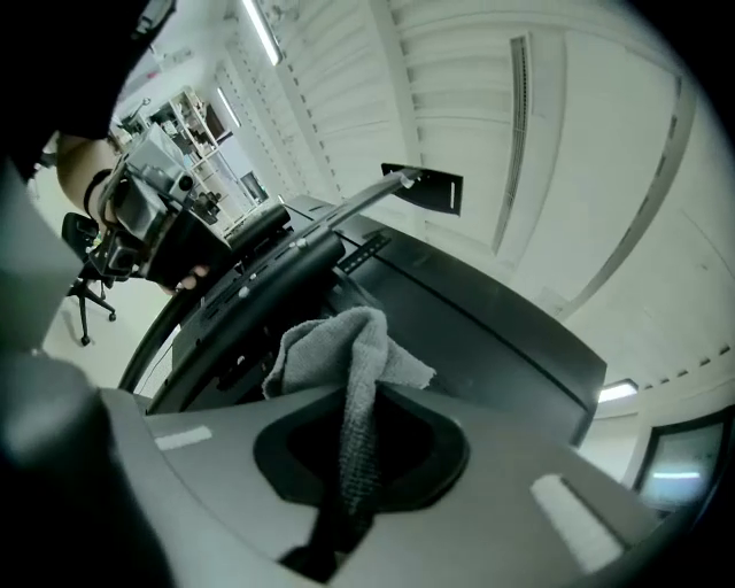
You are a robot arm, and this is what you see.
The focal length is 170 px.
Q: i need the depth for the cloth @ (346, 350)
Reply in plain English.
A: Maybe 4.3 in.
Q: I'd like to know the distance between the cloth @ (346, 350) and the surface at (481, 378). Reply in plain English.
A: Around 7.8 in, point to point.
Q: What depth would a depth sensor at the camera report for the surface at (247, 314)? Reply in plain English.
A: I'd estimate 7.1 in.
